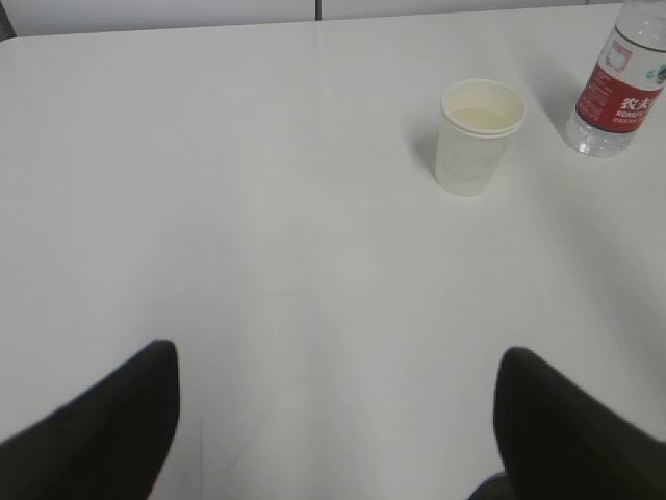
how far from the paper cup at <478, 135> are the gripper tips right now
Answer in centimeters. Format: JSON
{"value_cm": 32.9}
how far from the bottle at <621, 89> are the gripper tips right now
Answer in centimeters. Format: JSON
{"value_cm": 44.4}
